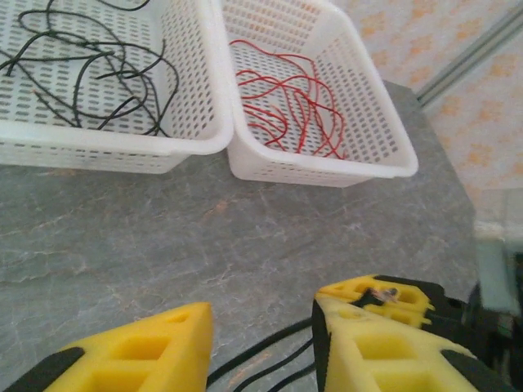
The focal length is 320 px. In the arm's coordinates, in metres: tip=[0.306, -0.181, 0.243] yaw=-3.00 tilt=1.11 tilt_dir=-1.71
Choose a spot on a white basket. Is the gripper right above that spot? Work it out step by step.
White basket: at (35, 139)
Going straight down, the gripper lands at: (130, 373)
Error right in the image ≈ -0.106 m
Error up in the image ≈ 0.127 m
Image right, in the arm's axes = (cos(yaw), sin(yaw)) = (cos(-3.00), sin(-3.00)) = (-0.990, -0.141)
Image up, in the arm's axes = (-sin(yaw), cos(yaw)) = (0.141, -0.990)
Move = error right × image right + error up × image up = -0.106 × (-0.990, -0.141) + 0.127 × (0.141, -0.990) = (0.123, -0.111) m
Target = tip + move = (0.306, -0.181) + (0.123, -0.111) = (0.429, -0.292) m
Distance to move = √(0.123² + (-0.111)²) = 0.166 m
Lined up (within 0.02 m)? 0.166 ≥ 0.02, so no
